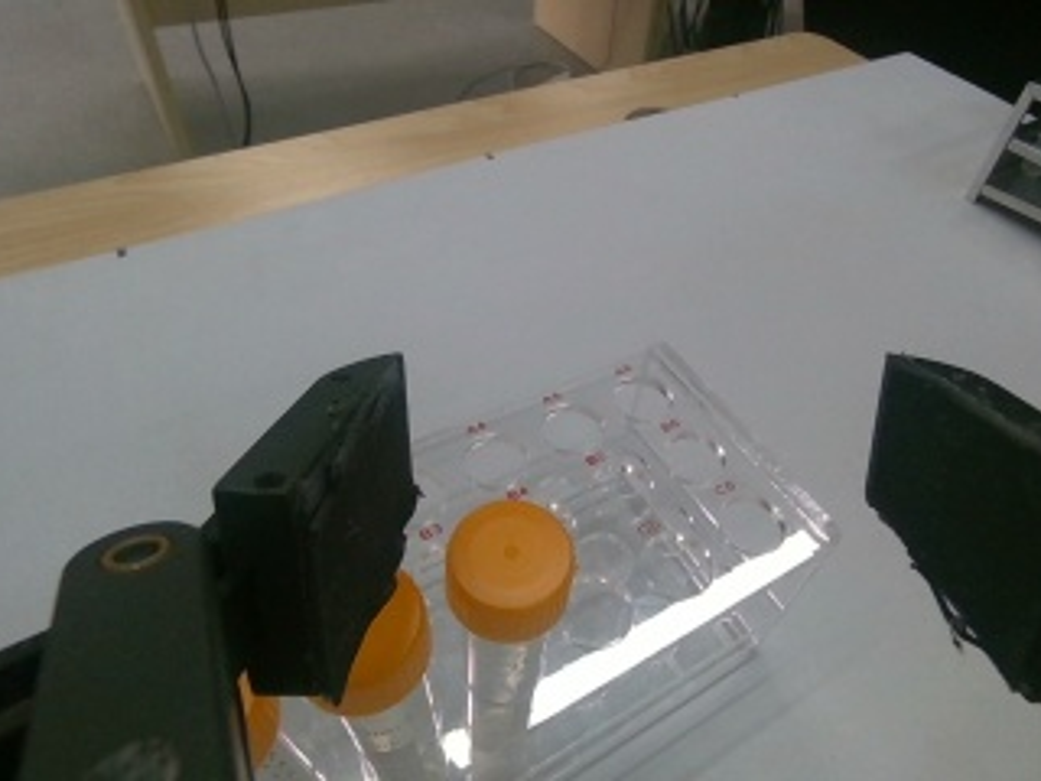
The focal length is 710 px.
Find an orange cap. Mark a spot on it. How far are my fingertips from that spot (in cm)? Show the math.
Where the fingertips would meet: pixel (632, 403), depth: about 11.2 cm
Orange cap: pixel (509, 558), depth: about 11.1 cm
Forward = object depth - fingertip depth = 11.1 - 11.2 = -0.1 cm
Right of the fingertips: about -1.9 cm
Down from the fingertips: about 2.4 cm
Straight-line distance = sqrt(forward^2 + right^2 + down^2) = sqrt((-0.1)^2 + (-1.9)^2 + 2.4^2) = 3.1 cm
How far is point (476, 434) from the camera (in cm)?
19.2
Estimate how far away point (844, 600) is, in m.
0.25
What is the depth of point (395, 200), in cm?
38.1
